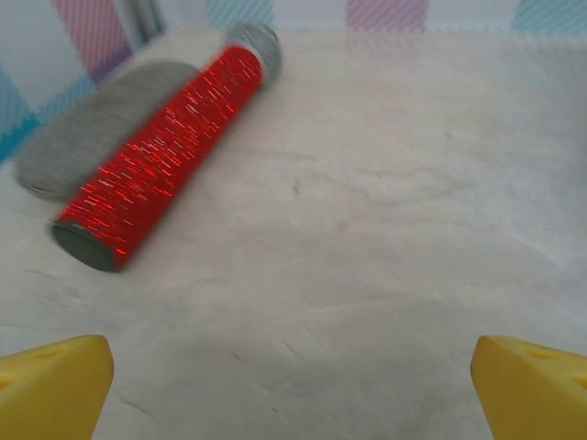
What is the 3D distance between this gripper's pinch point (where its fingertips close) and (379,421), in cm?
6.5

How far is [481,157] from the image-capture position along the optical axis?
229 millimetres

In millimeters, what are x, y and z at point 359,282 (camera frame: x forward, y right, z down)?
(174, 35, 30)

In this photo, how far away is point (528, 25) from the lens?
0.37 m

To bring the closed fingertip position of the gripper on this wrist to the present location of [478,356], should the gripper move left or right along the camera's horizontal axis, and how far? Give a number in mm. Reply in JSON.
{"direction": "right", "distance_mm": 47}

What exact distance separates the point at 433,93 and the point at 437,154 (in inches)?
3.12

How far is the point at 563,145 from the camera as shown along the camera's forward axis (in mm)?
232

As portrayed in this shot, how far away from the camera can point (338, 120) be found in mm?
270

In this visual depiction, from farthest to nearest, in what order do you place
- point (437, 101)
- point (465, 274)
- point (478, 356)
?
point (437, 101)
point (465, 274)
point (478, 356)

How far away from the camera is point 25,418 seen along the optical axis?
0.07 metres

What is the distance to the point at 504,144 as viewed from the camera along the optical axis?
236mm

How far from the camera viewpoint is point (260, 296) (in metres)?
0.17

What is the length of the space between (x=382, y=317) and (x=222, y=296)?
0.07 m

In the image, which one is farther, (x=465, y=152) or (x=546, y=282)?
(x=465, y=152)

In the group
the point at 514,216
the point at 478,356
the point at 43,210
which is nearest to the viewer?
the point at 478,356

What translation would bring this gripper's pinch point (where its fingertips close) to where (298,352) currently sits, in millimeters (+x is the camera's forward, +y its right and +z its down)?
(60, 4, 21)

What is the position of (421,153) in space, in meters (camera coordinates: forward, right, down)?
(0.237, 0.088, -0.045)

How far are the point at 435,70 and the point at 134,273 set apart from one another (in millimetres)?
292

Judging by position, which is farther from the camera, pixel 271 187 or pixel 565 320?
pixel 271 187

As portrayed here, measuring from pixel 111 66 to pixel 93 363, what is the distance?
43.4 centimetres

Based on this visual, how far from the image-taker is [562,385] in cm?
6.5

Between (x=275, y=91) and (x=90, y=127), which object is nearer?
(x=90, y=127)

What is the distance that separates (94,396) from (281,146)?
19.7 centimetres

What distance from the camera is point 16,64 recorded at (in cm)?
31.9

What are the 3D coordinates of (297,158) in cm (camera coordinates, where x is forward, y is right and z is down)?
(24.3, 0.6, -4.3)

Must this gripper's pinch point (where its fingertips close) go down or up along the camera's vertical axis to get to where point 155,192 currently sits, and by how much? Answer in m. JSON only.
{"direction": "up", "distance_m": 0.051}

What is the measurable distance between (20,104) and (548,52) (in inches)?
18.97
